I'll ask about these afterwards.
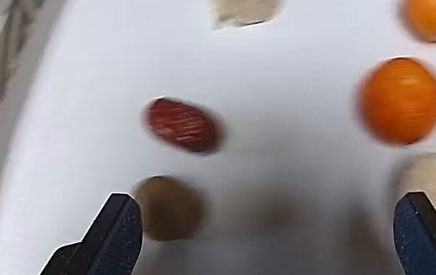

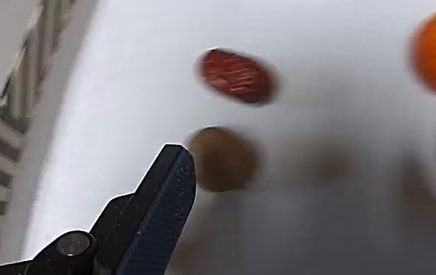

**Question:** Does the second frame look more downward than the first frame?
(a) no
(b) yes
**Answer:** b

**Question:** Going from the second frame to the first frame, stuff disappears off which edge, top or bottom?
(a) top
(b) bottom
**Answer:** b

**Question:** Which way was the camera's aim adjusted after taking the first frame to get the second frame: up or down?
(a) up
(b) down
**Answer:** b

